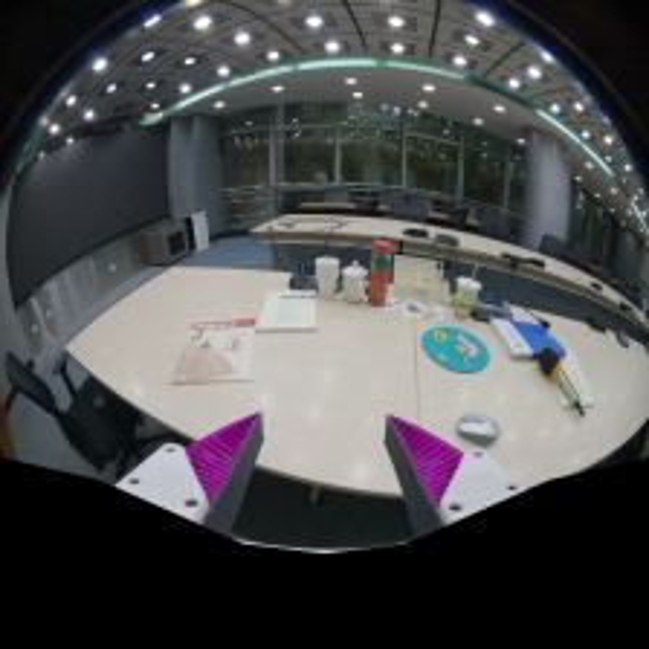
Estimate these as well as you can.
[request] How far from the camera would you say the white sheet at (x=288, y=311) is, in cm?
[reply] Looks like 84 centimeters.
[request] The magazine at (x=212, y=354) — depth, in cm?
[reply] 65 centimeters.
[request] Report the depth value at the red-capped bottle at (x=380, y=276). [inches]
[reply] That's 33 inches.
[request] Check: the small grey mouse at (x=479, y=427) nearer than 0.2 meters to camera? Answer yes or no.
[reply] no
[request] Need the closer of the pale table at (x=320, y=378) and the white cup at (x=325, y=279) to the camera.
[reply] The pale table, it seems.
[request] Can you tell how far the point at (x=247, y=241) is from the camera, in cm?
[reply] That's 466 centimeters.
